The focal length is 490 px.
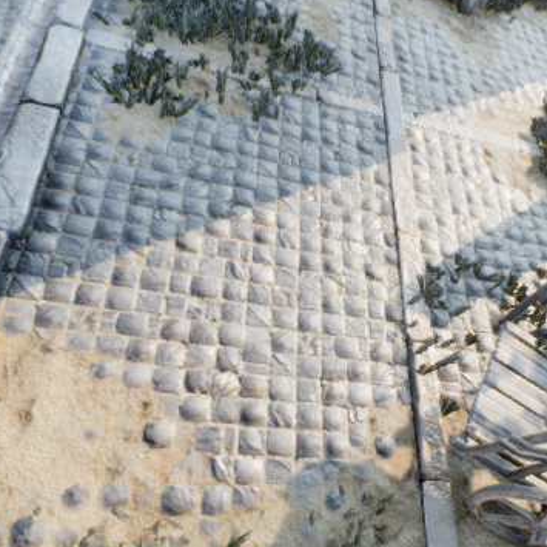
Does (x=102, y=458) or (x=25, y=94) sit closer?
(x=102, y=458)

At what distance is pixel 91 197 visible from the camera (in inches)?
212

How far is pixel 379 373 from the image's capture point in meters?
4.74

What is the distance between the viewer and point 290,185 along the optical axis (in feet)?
19.6

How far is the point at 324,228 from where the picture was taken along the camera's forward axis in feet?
18.7

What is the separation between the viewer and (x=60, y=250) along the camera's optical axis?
196 inches

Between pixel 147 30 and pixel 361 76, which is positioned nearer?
pixel 147 30

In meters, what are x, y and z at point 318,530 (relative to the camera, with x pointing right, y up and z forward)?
(0.37, -2.12, 3.81)

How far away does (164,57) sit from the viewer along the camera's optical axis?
6.63 m

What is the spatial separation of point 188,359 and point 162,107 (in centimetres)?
308

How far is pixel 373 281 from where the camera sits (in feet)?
17.7

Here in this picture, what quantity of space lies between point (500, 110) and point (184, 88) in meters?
4.84

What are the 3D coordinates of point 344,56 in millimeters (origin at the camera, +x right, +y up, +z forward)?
(1115, 3156, 7705)

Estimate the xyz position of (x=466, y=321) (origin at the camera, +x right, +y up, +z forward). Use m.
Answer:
(2.19, -0.55, 5.29)

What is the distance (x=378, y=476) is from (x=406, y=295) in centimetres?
202

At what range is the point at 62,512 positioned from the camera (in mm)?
3682

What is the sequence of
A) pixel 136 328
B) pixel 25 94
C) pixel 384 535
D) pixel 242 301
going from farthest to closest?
pixel 25 94 > pixel 242 301 > pixel 136 328 > pixel 384 535

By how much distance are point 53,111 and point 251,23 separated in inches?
130

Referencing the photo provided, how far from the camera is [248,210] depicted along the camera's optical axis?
5.66m

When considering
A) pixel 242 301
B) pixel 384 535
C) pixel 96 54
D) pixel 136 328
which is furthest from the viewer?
pixel 96 54

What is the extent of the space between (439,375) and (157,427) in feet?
9.07

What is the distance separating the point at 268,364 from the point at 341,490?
1.33m

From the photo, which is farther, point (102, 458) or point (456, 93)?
point (456, 93)
